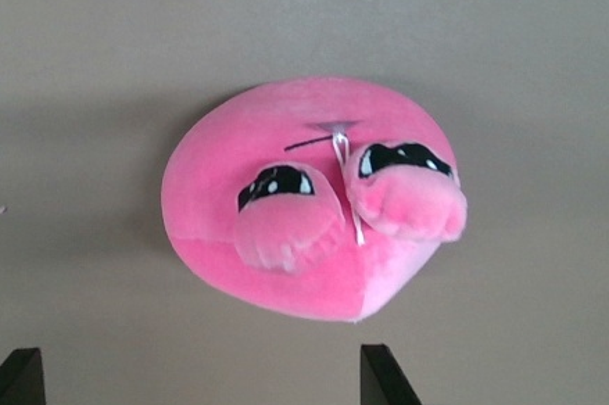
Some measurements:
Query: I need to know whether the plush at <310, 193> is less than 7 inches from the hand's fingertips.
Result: yes
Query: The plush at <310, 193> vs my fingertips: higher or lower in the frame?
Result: higher
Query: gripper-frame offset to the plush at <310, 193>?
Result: right: 1.7 inches, up: 1.5 inches, forward: 2.9 inches
